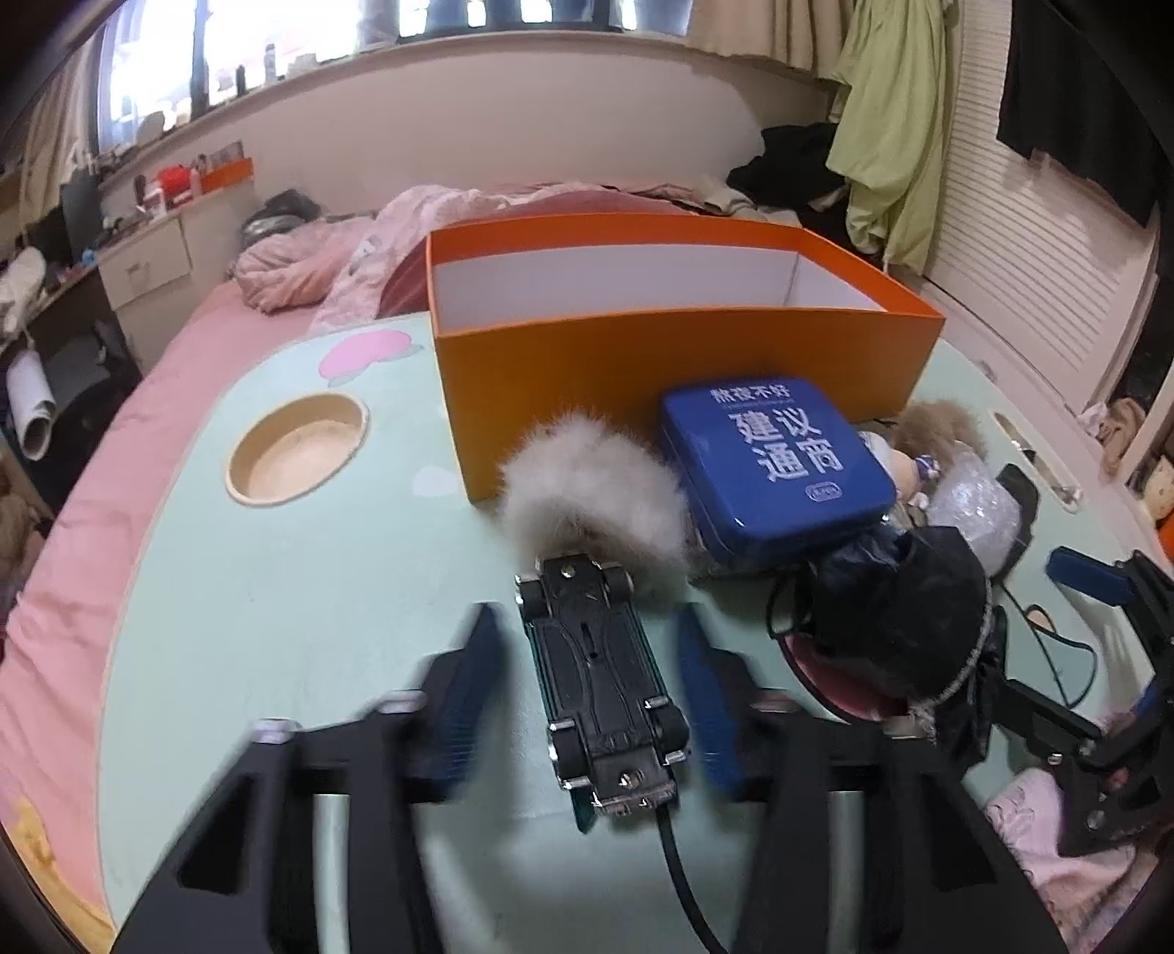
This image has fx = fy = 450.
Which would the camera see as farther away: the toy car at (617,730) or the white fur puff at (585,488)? white fur puff
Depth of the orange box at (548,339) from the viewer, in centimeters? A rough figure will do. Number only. 12
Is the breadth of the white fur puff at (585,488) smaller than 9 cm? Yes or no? Yes.
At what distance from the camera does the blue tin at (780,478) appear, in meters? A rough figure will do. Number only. 0.12
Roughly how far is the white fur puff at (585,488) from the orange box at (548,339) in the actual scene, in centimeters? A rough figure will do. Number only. 4
